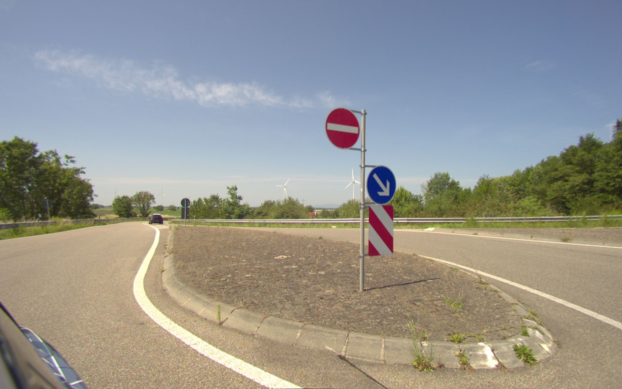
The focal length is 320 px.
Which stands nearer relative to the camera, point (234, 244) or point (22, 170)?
point (234, 244)

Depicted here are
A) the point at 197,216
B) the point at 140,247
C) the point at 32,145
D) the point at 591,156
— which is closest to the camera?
the point at 140,247

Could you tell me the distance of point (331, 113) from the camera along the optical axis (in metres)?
4.60

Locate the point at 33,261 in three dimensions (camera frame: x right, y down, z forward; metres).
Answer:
(-7.18, 1.73, 8.51)

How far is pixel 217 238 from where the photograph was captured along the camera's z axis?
39.7 ft

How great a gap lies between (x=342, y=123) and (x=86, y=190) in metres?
58.1

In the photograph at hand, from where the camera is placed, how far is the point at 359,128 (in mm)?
4768

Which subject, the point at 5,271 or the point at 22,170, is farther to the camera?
the point at 22,170

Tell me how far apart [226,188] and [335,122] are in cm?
4187

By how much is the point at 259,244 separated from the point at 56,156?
3873cm

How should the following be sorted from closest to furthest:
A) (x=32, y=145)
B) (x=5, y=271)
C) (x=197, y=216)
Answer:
1. (x=5, y=271)
2. (x=32, y=145)
3. (x=197, y=216)

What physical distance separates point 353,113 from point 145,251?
27.8 feet

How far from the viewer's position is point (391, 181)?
5.04 metres

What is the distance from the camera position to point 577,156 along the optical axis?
2885cm

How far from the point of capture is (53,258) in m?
8.79

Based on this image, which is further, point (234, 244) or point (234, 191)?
point (234, 191)

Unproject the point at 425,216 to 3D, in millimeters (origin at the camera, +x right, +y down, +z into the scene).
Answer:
(9841, 1814, 26587)

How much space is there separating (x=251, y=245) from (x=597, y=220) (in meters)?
21.9

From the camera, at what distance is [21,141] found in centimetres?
3040

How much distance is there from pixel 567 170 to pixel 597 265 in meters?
28.6

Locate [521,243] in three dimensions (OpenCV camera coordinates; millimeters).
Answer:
(6979, 1583, 10488)

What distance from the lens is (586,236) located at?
1106 cm

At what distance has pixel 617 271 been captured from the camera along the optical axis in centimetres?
640
